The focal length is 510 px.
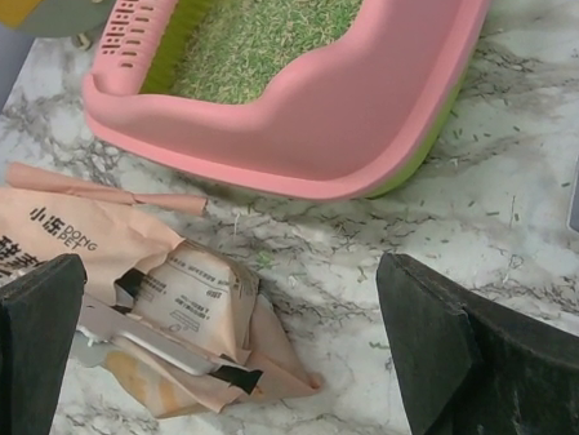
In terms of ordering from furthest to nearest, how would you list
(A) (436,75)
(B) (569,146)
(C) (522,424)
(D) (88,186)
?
(D) (88,186) → (B) (569,146) → (A) (436,75) → (C) (522,424)

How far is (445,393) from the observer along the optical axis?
4.17 inches

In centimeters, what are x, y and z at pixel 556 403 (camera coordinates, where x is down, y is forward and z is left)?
(2.4, 7.0, -3.5)

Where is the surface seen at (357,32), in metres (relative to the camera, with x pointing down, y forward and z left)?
(-0.096, 0.263, -0.035)

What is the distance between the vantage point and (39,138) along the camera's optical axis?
0.672 m

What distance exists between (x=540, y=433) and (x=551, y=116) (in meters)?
0.320

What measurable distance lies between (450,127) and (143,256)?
239 millimetres

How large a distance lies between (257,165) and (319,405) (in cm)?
17.7

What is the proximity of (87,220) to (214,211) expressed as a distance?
0.136 meters

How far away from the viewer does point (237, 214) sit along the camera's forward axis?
456 millimetres

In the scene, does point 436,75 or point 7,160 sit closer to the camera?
point 436,75

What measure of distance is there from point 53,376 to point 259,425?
0.960 ft

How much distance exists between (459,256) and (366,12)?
17.4 centimetres

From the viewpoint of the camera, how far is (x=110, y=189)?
382mm

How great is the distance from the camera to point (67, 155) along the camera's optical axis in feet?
2.050

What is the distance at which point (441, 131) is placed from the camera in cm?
38.2

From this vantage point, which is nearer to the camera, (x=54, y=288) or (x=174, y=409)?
(x=54, y=288)

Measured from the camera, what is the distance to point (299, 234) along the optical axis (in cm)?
41.8

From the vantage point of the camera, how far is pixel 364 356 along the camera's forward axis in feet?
1.192

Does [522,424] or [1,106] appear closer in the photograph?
[522,424]

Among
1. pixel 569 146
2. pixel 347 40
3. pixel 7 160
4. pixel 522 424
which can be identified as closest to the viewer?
pixel 522 424

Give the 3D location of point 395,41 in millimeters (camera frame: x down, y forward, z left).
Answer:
(-94, 273, -56)

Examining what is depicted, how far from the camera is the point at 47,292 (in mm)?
118
